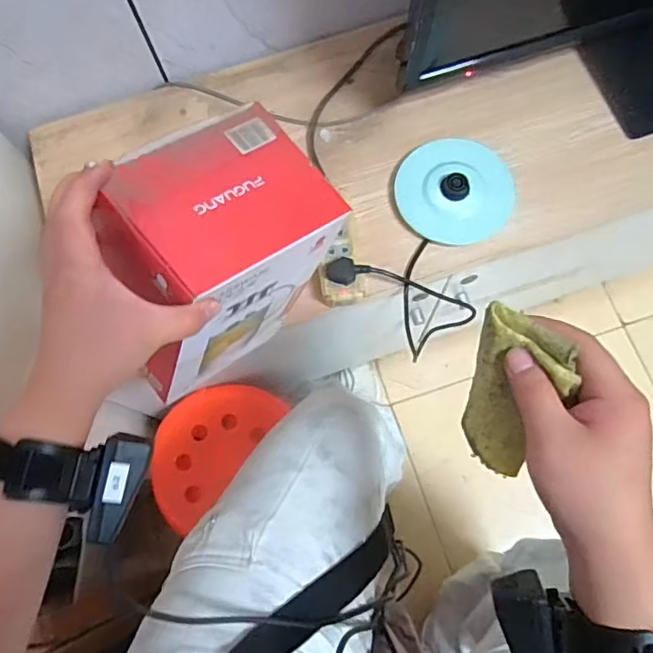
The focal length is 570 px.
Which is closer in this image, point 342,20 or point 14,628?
point 14,628

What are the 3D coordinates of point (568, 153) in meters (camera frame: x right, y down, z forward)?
(0.347, -0.249, 0.816)

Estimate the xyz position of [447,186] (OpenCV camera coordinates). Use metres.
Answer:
(0.160, -0.183, 0.747)

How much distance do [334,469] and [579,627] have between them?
0.892ft

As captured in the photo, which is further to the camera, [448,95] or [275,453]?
[448,95]

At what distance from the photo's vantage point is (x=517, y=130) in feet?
2.70

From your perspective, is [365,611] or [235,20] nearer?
[365,611]

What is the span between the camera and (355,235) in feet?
2.41

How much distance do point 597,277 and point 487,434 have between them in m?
0.98

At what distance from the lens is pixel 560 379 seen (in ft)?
1.07

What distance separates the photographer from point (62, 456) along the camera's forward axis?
365 millimetres

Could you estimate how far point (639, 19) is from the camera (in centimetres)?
76.5

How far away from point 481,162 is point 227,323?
450 millimetres

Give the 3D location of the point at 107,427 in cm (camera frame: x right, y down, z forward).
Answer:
(-35.0, 16.2, 90.8)

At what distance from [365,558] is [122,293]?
33.2 centimetres

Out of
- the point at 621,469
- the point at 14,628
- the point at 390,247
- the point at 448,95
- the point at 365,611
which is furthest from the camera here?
the point at 448,95

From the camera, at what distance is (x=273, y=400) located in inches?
34.49

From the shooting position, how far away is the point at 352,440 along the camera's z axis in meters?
0.59

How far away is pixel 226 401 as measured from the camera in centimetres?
87.7

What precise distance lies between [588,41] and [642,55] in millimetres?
73

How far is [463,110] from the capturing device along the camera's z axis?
829 millimetres

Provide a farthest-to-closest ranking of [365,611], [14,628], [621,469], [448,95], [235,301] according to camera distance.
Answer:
1. [448,95]
2. [365,611]
3. [235,301]
4. [14,628]
5. [621,469]
